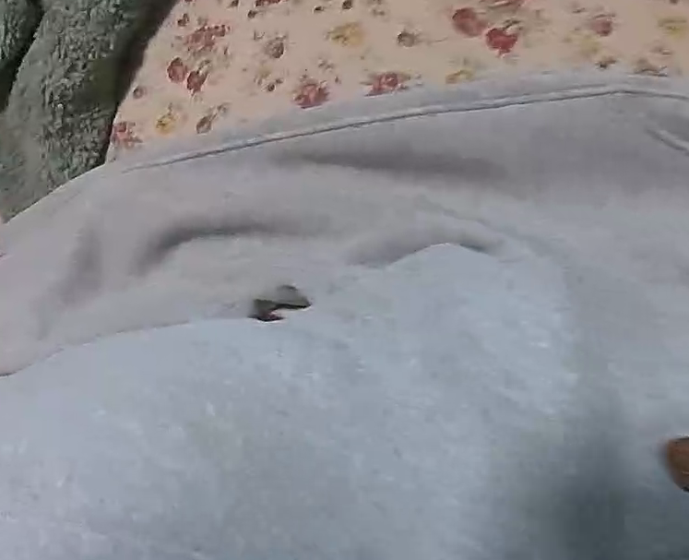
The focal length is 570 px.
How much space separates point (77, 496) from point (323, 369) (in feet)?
0.485

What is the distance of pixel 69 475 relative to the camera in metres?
0.276

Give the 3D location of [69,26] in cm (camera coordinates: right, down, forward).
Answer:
(-25.5, -25.7, 45.9)

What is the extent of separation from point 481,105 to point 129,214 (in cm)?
28.8

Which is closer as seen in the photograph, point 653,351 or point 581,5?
point 653,351

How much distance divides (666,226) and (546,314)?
0.444 feet

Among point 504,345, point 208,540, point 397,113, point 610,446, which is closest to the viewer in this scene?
point 610,446

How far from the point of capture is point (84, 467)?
0.279m

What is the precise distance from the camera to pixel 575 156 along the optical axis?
1.149ft

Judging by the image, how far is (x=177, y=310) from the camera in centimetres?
42.0

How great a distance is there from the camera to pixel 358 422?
237 mm

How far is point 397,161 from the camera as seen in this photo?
40.9cm

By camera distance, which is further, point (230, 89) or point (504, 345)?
point (230, 89)

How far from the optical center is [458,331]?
10.13 inches

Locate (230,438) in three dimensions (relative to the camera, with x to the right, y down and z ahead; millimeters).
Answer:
(-57, 76, 266)

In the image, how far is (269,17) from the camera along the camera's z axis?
0.455 m

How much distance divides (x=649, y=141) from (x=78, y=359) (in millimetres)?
411

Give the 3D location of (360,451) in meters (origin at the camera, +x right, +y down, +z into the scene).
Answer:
(0.006, 0.070, 0.226)

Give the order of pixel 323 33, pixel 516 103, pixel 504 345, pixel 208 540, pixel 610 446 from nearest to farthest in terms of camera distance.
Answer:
pixel 610 446 < pixel 208 540 < pixel 504 345 < pixel 516 103 < pixel 323 33

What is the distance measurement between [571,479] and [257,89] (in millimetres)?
397

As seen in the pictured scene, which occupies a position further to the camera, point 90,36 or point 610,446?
point 90,36

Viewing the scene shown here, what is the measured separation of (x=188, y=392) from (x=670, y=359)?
0.247 meters

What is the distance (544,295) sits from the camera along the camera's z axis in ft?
0.869
